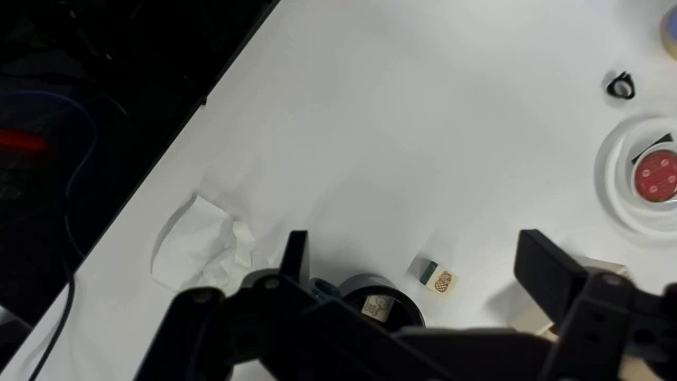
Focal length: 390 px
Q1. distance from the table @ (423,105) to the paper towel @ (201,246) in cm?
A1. 32.1 cm.

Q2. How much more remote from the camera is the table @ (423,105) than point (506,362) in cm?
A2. 39.9 cm.

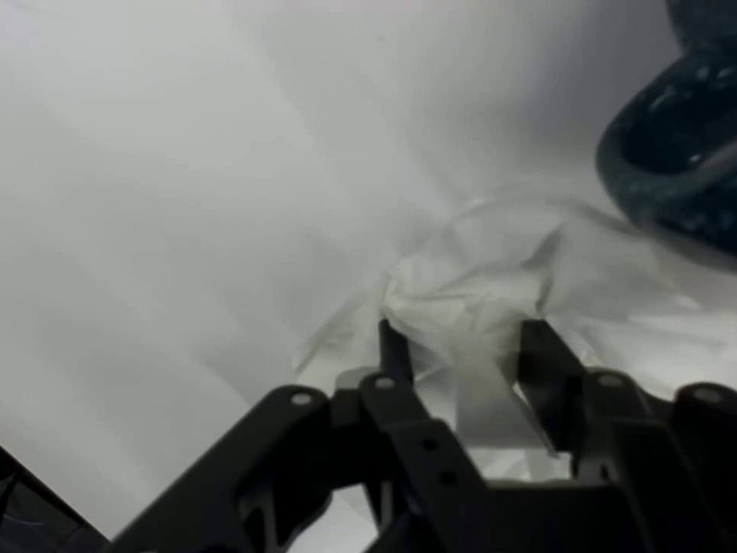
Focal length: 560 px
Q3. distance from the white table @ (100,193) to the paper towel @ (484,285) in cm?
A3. 12.4 cm.

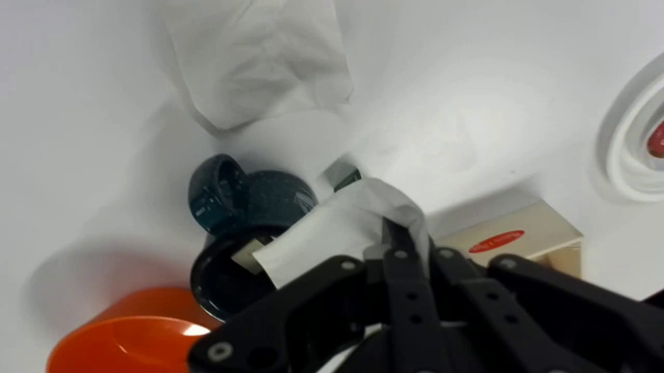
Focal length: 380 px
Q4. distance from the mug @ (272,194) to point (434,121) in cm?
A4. 15.1 cm.

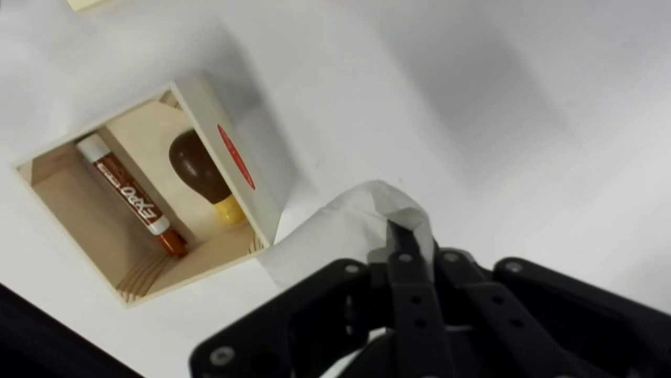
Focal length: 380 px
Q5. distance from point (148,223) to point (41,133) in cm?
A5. 11.1 cm.

